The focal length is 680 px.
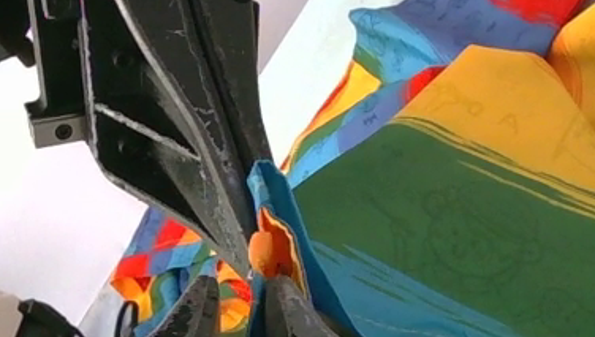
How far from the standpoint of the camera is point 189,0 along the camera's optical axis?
0.188m

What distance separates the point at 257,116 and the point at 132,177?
0.168 feet

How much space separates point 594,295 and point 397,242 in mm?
57

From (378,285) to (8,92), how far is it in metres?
0.732

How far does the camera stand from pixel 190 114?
0.180 meters

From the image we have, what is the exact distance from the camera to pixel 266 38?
0.838m

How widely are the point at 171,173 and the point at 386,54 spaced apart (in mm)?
328

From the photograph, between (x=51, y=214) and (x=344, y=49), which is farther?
(x=51, y=214)

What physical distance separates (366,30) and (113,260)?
57.1 centimetres

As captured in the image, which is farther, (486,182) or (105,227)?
(105,227)

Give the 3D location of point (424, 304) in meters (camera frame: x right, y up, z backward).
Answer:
(0.035, -0.038, -0.190)

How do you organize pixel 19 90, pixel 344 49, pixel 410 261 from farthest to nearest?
pixel 19 90 → pixel 344 49 → pixel 410 261

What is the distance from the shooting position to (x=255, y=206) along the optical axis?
16.9 cm

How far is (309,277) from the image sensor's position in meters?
0.153

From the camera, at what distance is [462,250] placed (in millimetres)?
205

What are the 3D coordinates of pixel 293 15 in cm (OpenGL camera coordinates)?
(-0.7, 18.4, -83.2)

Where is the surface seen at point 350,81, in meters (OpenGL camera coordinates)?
(0.040, 0.068, -0.546)

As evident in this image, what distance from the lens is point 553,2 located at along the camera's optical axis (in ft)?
1.222

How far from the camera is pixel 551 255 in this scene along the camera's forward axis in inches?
8.11

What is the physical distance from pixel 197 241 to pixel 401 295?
0.457 m

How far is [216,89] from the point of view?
0.185 m

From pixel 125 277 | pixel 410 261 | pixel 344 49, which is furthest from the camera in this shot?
pixel 125 277
